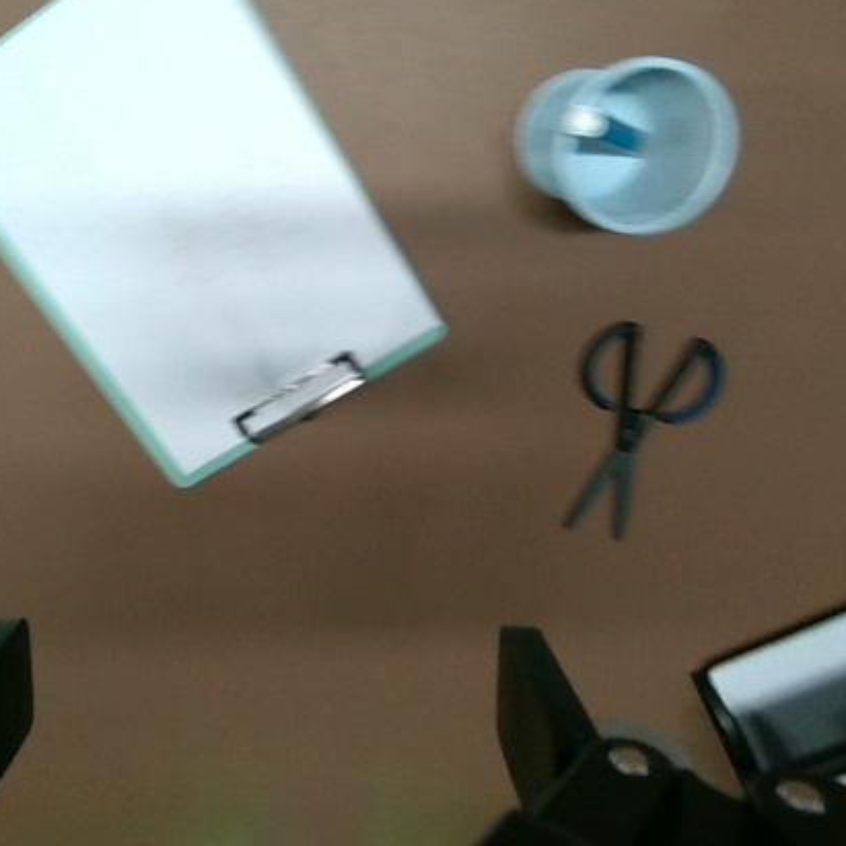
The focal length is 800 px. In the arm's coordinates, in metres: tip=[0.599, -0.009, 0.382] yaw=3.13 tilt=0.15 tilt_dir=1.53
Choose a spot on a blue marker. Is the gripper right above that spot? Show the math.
Blue marker: pixel (614, 136)
Spot straight below the gripper: (303, 296)
Gap right in the picture ≈ 0.185 m
Gap up in the picture ≈ 0.102 m
Picture right, in the arm's axes = (cos(yaw), sin(yaw)) = (cos(3.13), sin(3.13)) = (-1.000, 0.012)
Picture up, in the arm's axes = (-sin(yaw), cos(yaw)) = (-0.012, -1.000)
Move = gap right × picture right + gap up × picture up = 0.185 × (-1.000, 0.012) + 0.102 × (-0.012, -1.000) = (-0.186, -0.100) m
Goal = tip + move = (0.599, -0.009) + (-0.186, -0.100) = (0.413, -0.109) m
Length of the move = √((-0.186)² + (-0.100)²) = 0.211 m
Lined up (within 0.02 m)? 0.211 ≥ 0.02, so no
